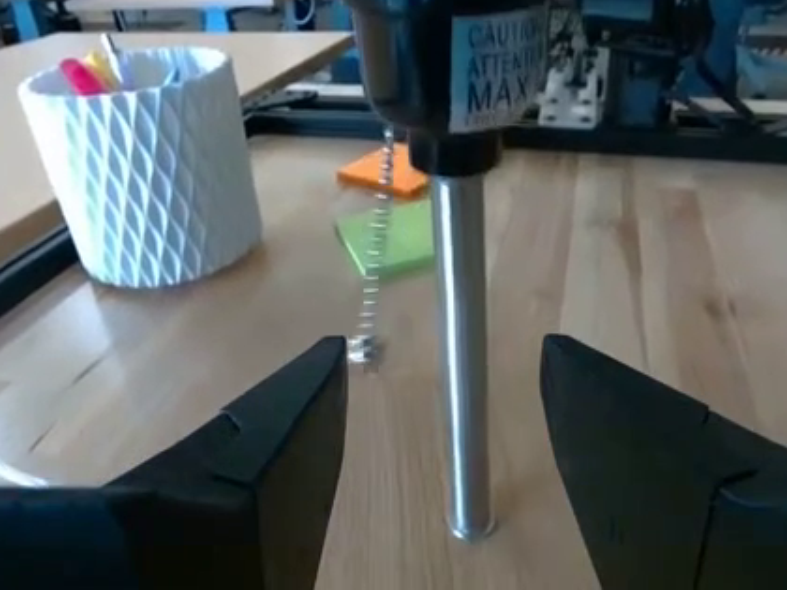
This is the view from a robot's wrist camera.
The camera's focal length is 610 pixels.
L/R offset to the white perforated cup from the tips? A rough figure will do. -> left 14 centimetres
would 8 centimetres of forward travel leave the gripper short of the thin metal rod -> nope
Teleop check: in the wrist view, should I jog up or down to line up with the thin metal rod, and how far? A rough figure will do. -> down 3 centimetres
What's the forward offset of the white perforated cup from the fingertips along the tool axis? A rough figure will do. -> about 22 centimetres
